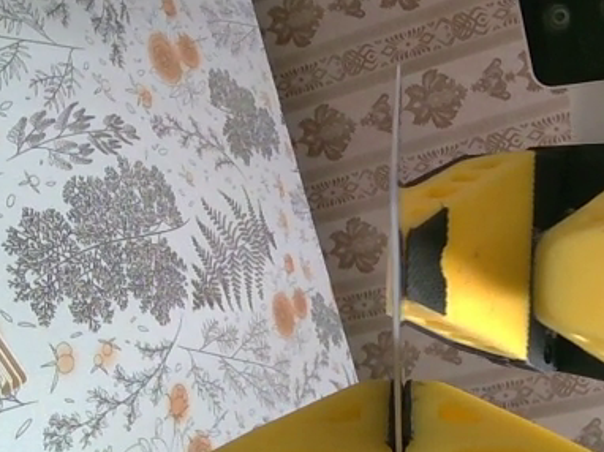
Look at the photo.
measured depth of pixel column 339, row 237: 74.5 cm
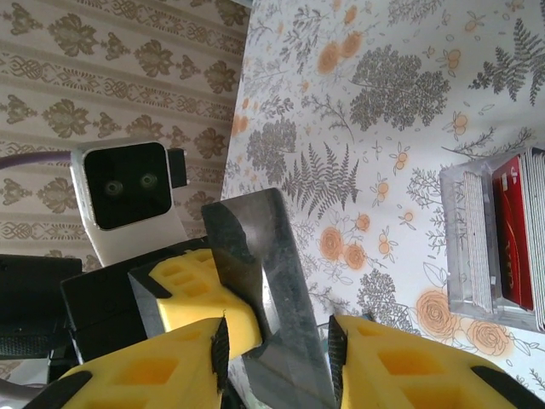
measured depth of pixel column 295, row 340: 10.9 cm
